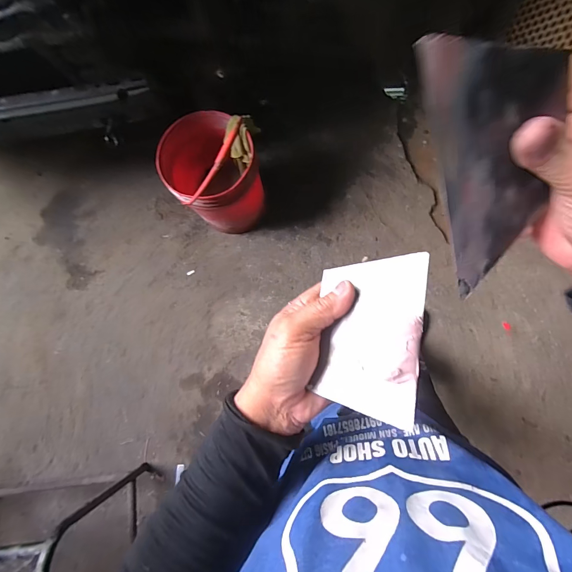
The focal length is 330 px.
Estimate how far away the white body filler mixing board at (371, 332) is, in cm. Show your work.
Endpoints: (419, 251), (403, 430)
Real span ≈ 13.5 cm
Span in pixels = √((419 − 403)² + (430 − 251)²) = 180 px
Distance = focal length × real span / span in pixels = 330 × 13.5 / 180 = 24.8 cm
